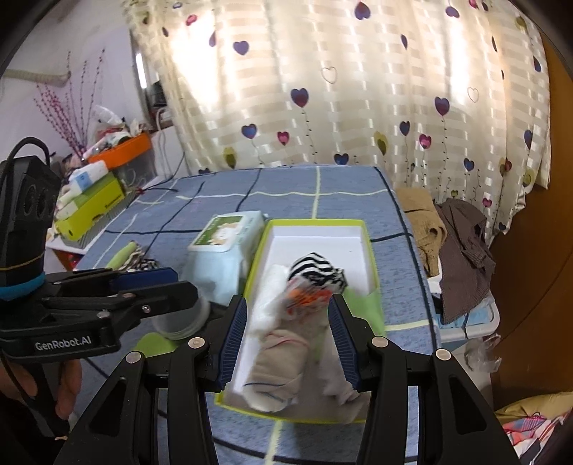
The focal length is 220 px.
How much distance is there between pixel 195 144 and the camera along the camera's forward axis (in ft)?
2.070

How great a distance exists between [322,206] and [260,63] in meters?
0.475

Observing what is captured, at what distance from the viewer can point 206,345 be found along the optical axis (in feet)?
0.244

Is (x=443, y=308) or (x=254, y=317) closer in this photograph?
(x=254, y=317)

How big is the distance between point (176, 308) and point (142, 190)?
0.767 m

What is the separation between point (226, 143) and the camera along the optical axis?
2.058 ft

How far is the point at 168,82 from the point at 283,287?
2.265 ft

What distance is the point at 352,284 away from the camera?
27.9cm

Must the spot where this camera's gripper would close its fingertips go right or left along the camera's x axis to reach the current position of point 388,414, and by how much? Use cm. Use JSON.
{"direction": "right", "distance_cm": 2.7}

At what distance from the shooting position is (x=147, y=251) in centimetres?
39.2

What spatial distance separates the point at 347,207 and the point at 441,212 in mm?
503

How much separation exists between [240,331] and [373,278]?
0.667 ft

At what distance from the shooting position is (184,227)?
0.438 m

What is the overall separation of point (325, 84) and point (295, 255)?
1.585 feet

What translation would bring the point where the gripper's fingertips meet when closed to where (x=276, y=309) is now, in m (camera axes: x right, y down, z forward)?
(-0.011, 0.032, 0.091)

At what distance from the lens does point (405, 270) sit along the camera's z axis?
0.272 m

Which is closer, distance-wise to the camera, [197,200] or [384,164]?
[197,200]

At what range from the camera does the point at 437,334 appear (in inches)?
7.64

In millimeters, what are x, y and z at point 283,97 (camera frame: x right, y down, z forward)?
(-8, -442, 560)

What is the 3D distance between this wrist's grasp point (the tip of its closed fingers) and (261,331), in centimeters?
10.0

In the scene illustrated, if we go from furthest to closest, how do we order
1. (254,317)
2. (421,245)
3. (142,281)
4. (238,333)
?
(421,245), (254,317), (142,281), (238,333)

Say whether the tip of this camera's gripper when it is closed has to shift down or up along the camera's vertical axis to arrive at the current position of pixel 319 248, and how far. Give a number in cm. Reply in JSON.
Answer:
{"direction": "up", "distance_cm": 2.8}

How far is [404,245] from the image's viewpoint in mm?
305

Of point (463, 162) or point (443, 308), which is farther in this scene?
point (463, 162)

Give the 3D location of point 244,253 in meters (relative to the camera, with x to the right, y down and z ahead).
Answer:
(-0.052, 0.013, 0.270)

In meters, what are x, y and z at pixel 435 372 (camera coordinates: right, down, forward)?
(0.052, 0.045, 0.053)

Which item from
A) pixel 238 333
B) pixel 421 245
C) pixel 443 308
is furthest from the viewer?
pixel 443 308
